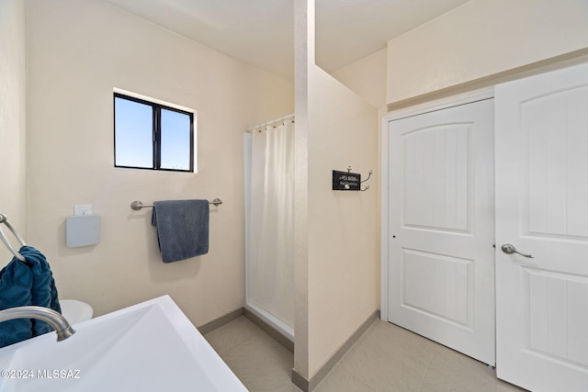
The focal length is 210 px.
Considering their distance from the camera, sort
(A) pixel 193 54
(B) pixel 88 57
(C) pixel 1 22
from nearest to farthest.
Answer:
(C) pixel 1 22 < (B) pixel 88 57 < (A) pixel 193 54

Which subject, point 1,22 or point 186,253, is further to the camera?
point 186,253

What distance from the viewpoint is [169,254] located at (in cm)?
168

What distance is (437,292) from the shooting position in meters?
1.82

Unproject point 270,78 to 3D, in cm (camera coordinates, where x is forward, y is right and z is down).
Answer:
(248, -27, -136)

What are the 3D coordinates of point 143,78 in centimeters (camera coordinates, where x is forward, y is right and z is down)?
(164, -115, -90)

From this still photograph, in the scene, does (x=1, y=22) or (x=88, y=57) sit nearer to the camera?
(x=1, y=22)

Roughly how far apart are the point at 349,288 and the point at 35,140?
7.64ft

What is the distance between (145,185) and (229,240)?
88 cm

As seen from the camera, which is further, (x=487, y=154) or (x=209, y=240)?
(x=209, y=240)

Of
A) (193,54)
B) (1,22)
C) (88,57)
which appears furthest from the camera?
(193,54)

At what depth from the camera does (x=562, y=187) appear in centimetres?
130

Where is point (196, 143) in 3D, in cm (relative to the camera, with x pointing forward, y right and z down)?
(190, -87, -47)

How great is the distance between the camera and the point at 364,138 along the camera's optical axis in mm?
1951

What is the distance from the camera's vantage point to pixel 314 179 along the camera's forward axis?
140 centimetres

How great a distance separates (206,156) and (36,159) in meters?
1.01

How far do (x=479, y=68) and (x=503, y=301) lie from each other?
1659 mm

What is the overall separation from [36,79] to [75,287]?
1.30 metres

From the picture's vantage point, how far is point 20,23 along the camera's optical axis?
1140 millimetres

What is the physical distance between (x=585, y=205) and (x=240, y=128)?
2540 mm

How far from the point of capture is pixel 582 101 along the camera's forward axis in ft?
4.10

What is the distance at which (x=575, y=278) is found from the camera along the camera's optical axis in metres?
1.27

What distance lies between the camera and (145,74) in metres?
1.65
